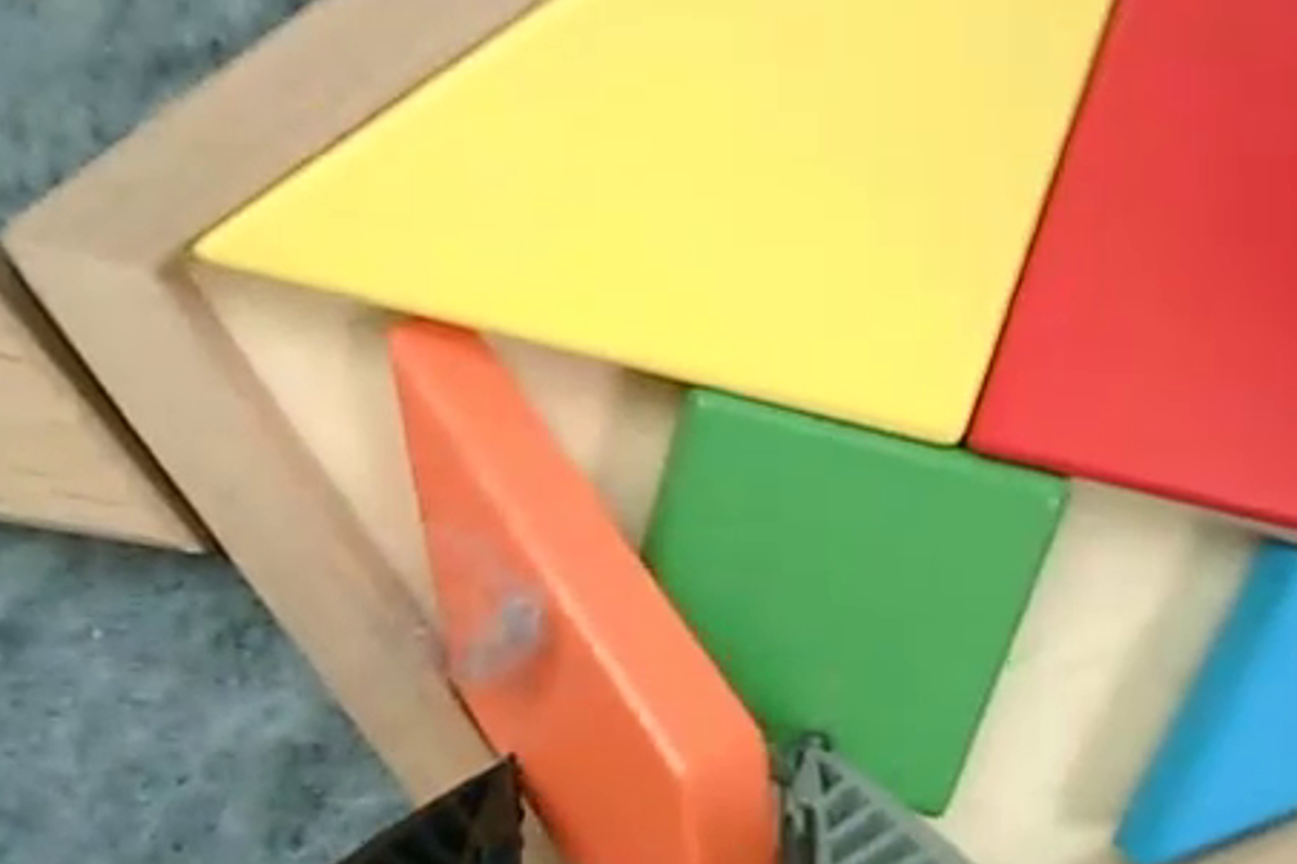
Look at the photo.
Input: Suppose the green square and a cup placed at the exact middle of the image trade positions. Which way does the green square travel, right or left?
Output: left
Input: After a horizontal flip (left swapped with right), which half of the image would the part of the square wooden tray at (136, 299) be in, right or left?
Output: right
